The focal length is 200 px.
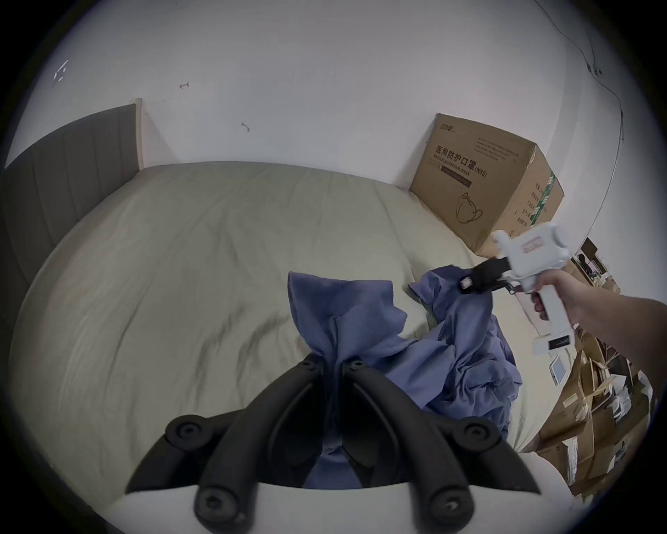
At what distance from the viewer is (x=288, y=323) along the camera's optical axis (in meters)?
0.261

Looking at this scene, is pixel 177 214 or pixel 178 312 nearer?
pixel 178 312

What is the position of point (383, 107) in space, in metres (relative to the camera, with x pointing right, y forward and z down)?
(0.235, 0.721, -0.768)

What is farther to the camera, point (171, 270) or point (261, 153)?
point (261, 153)

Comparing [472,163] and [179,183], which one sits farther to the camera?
[472,163]

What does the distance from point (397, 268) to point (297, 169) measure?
655 millimetres

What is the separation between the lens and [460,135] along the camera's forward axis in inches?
25.68

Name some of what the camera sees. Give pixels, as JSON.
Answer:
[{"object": "headboard", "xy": [65, 172]}, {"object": "crumpled blue shirt", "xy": [450, 346]}]

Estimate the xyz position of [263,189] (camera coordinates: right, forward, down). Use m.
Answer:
(-0.219, 0.564, -0.245)

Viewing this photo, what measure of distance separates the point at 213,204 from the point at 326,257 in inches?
13.35

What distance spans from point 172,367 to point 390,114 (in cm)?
115.4

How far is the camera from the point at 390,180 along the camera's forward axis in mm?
1012

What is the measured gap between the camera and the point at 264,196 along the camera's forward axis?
526 millimetres

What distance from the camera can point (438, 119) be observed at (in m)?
0.759

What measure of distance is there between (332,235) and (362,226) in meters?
0.113

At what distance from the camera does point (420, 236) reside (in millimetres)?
573

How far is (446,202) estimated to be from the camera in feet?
2.580

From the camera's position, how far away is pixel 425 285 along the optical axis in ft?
1.163
